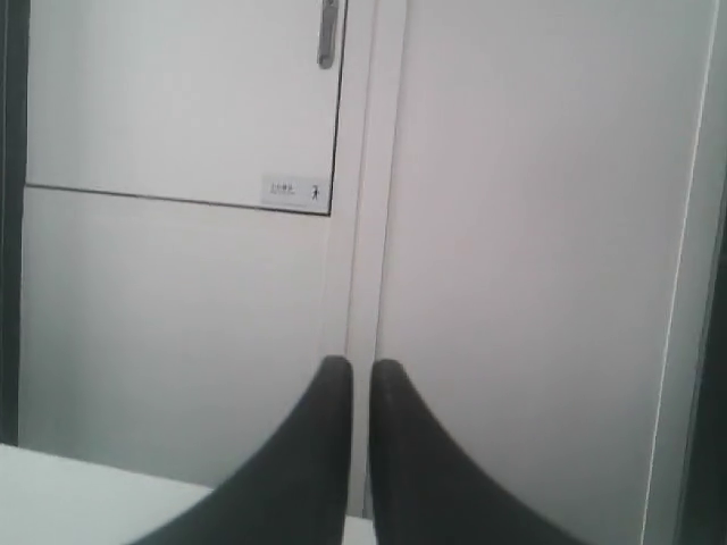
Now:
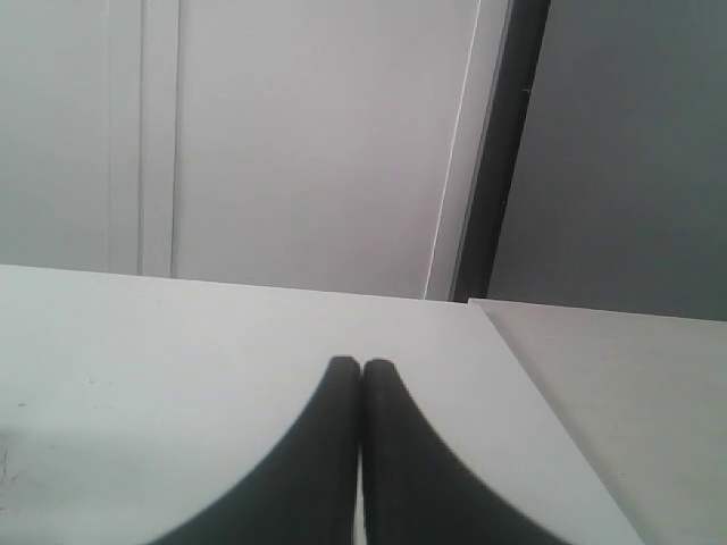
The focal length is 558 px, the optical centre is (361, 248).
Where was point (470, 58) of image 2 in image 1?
[686, 268]
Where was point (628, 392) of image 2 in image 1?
out of view
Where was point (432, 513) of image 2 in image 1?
on the gripper
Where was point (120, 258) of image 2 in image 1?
hidden
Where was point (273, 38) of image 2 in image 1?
[474, 259]
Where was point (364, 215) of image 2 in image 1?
[572, 428]
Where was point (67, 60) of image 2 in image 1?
[300, 285]
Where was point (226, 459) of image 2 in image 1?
out of view
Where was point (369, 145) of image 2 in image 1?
[575, 357]
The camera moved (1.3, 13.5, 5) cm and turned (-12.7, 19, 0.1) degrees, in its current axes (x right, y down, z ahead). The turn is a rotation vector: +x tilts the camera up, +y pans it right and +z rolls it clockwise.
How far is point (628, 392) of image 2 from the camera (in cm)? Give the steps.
Match in image 1: out of view, so can't triangulate
Depth by eye ≈ 57.2 cm
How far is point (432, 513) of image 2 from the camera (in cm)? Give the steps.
Match in image 1: it moves with the camera, so can't triangulate
Depth by eye ≈ 6.0 cm
